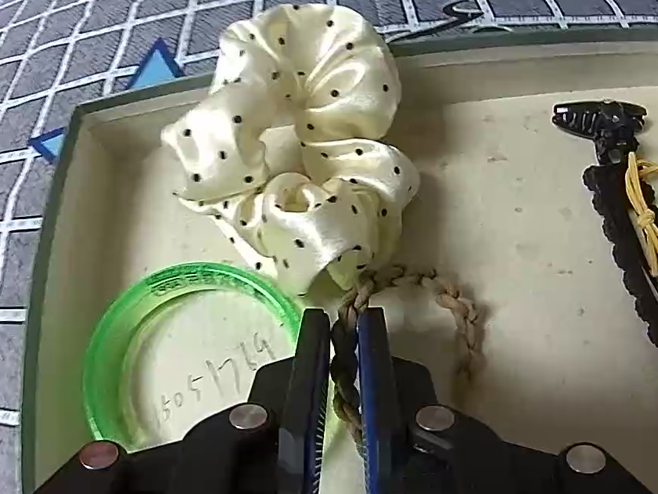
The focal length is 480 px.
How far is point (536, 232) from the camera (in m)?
0.158
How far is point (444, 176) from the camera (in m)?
0.172
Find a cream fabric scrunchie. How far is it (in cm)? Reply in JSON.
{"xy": [317, 68], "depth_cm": 14.9}
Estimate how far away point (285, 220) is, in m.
0.115
